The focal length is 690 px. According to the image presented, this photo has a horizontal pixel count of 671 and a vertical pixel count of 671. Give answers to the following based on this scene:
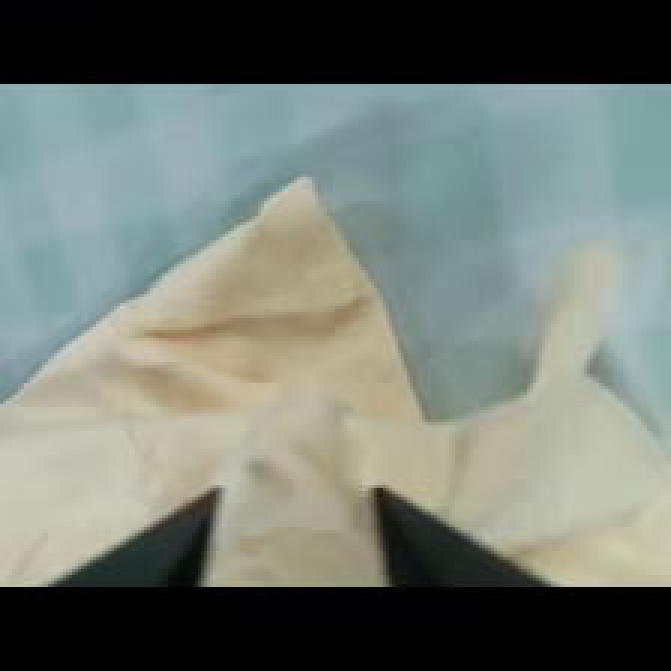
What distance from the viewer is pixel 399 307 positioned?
0.952 ft

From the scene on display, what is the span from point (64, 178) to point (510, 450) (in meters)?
0.262

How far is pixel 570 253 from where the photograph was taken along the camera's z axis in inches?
9.84

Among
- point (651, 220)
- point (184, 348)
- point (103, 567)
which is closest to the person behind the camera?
point (103, 567)

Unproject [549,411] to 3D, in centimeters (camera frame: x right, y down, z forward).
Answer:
(10.0, 1.5, 26.6)

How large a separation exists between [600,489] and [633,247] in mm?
90

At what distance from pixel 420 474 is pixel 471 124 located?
0.144 m

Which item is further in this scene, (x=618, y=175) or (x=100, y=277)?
(x=100, y=277)

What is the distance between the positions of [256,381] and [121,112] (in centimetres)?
14.6

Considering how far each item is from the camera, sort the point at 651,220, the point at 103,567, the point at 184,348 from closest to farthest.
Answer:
the point at 103,567
the point at 651,220
the point at 184,348

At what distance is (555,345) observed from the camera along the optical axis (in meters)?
0.262

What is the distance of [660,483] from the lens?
0.830ft

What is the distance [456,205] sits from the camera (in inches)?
10.43

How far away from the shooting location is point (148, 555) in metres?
0.144

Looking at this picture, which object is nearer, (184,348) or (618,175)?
(618,175)

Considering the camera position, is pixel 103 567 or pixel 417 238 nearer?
pixel 103 567

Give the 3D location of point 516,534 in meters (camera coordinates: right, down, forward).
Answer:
(0.090, 0.065, 0.275)

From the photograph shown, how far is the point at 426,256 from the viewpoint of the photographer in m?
0.277

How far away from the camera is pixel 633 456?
254mm

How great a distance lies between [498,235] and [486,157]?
2.9cm

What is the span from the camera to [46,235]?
1.254 ft

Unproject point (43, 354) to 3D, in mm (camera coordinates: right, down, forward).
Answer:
(-149, -11, 414)

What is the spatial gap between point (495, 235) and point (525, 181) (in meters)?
0.022
